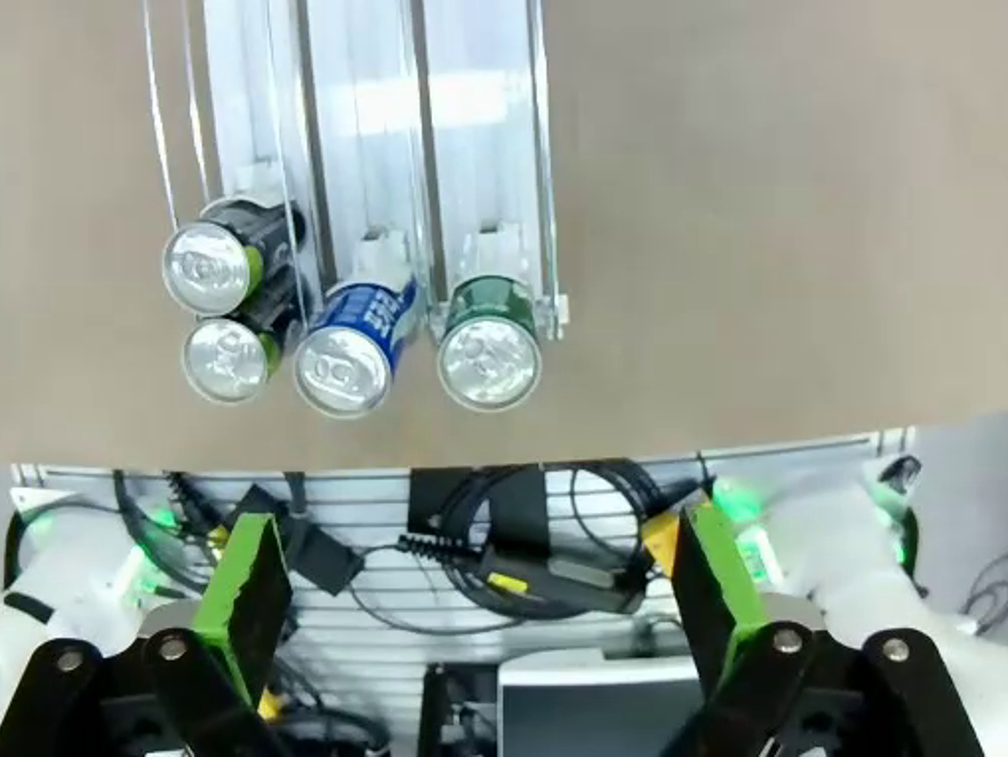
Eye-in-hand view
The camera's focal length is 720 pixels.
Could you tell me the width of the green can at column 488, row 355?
47 millimeters
